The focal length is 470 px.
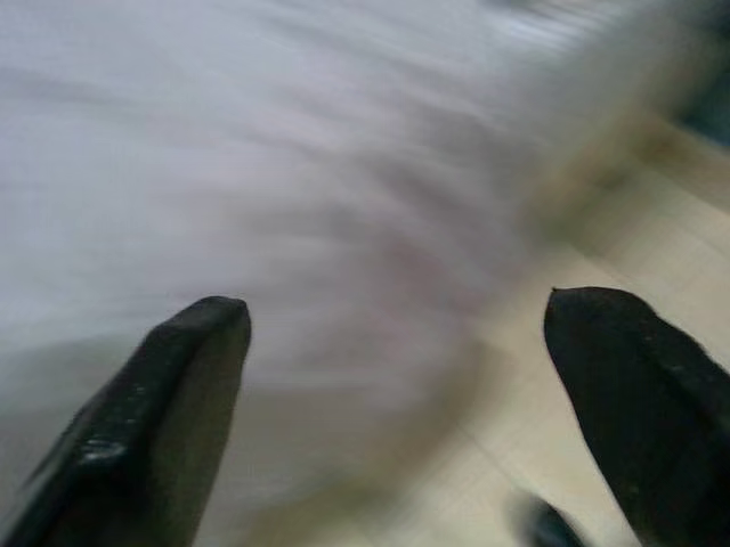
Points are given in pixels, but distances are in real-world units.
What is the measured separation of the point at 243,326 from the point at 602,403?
0.071 metres

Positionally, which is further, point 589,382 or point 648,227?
point 648,227

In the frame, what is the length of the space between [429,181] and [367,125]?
6.1 centimetres

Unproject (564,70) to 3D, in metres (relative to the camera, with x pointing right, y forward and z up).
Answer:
(0.158, 0.373, 0.166)

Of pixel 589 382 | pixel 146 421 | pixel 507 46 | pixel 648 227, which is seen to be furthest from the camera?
pixel 648 227

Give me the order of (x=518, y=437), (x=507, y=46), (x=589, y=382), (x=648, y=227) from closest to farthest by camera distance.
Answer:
(x=589, y=382)
(x=507, y=46)
(x=518, y=437)
(x=648, y=227)

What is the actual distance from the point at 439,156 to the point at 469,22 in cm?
11.6

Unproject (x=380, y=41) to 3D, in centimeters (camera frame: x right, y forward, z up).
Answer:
(0.8, 33.4, 16.9)

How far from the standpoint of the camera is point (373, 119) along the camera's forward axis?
306 mm

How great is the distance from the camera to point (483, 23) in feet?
1.157

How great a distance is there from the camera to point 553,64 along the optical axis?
36.3 centimetres

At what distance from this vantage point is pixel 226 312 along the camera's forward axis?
0.088 meters

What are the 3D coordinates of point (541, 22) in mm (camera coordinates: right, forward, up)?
(136, 363, 200)

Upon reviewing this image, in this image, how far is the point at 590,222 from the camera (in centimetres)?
81.5

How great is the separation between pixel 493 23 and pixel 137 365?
1.238 feet

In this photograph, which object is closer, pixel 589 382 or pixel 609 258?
pixel 589 382

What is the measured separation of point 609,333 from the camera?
3.06 inches

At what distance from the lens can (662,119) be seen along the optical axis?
2.337ft

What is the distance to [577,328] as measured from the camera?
8.8 centimetres

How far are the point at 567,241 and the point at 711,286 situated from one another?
0.249 metres

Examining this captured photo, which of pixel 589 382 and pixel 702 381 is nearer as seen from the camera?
pixel 702 381

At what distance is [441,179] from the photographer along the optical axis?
34.0cm

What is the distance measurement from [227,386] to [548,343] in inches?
2.76
